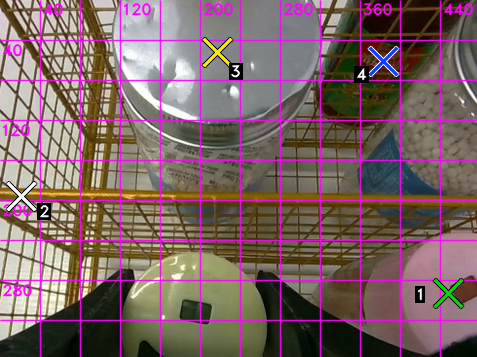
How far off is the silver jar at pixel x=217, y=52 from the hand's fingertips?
about 83 mm
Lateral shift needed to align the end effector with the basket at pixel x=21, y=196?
left 55 mm
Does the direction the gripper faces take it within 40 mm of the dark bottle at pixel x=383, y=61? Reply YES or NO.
NO
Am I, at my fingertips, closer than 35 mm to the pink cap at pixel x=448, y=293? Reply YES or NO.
NO
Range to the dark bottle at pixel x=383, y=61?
about 182 mm
